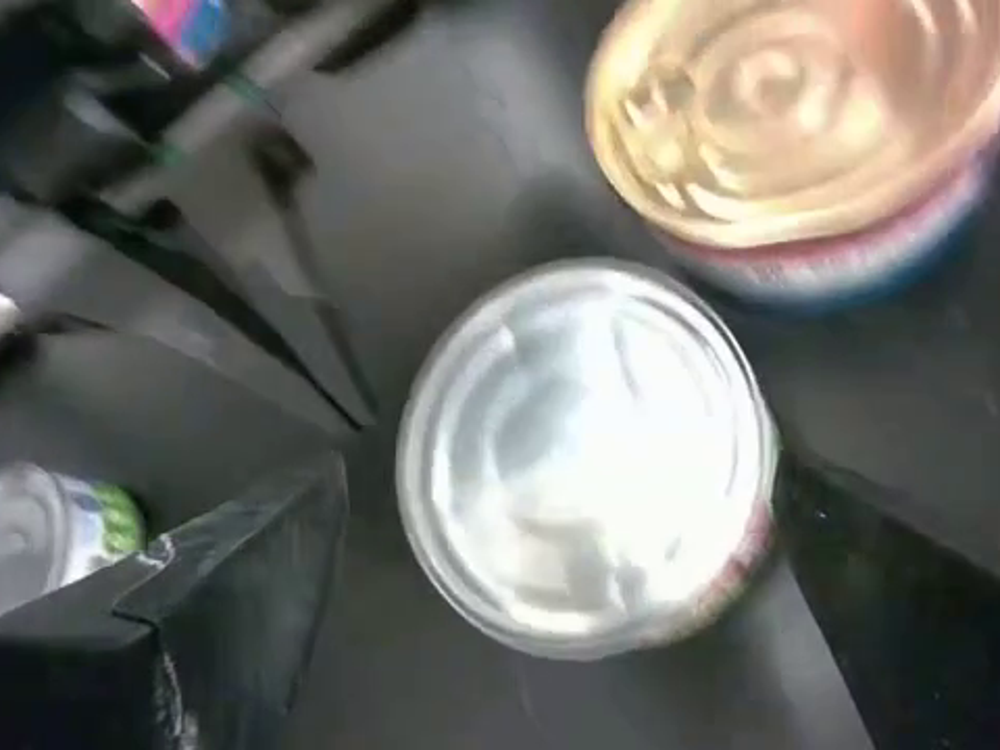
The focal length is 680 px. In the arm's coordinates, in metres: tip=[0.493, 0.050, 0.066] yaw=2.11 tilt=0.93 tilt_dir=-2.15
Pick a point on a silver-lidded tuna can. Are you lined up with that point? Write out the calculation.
Silver-lidded tuna can: pixel (44, 528)
Spot straight below the gripper: (657, 535)
Offset right in the image ~ -0.216 m
Offset up in the image ~ 0.022 m
Image right, in the arm's axes = (cos(yaw), sin(yaw)) = (cos(2.11), sin(2.11)) = (-0.513, 0.858)
Image up, in the arm's axes = (-sin(yaw), cos(yaw)) = (-0.858, -0.513)
Move = offset right * image right + offset up * image up = -0.216 * (-0.513, 0.858) + 0.022 * (-0.858, -0.513) = (0.092, -0.197) m
Target = tip + move = (0.493, 0.050) + (0.092, -0.197) = (0.585, -0.147) m
Distance to move = sqrt(0.092**2 + (-0.197)**2) = 0.217 m
Lined up (within 0.02 m)? 0.217 >= 0.02, so no
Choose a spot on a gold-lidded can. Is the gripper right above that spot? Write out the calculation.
Gold-lidded can: pixel (790, 113)
Spot straight below the gripper: (657, 535)
Offset right in the image ~ 0.042 m
Offset up in the image ~ 0.078 m
Image right, in the arm's axes = (cos(yaw), sin(yaw)) = (cos(2.11), sin(2.11)) = (-0.513, 0.858)
Image up, in the arm's axes = (-sin(yaw), cos(yaw)) = (-0.858, -0.513)
Move = offset right * image right + offset up * image up = 0.042 * (-0.513, 0.858) + 0.078 * (-0.858, -0.513) = (-0.088, -0.004) m
Target = tip + move = (0.493, 0.050) + (-0.088, -0.004) = (0.405, 0.046) m
Distance to move = sqrt((-0.088)**2 + (-0.004)**2) = 0.088 m
Lined up (within 0.02 m)? 0.088 >= 0.02, so no
